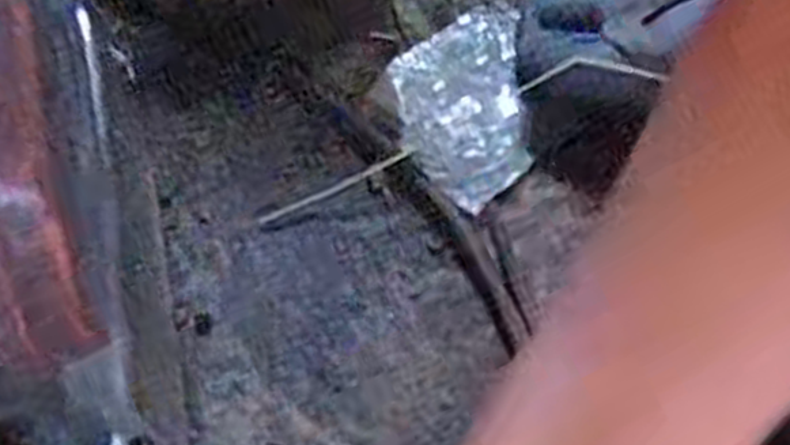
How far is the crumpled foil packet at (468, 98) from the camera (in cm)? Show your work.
Opposite edges: (473, 8), (473, 216)
Physical size: about 10.6 cm
Size in pixels = 216 - 8 = 208 px
Focal length: about 1090 px
Depth = focal length * physical size / size in pixels = 1090 * 10.6 / 208 = 55.5 cm
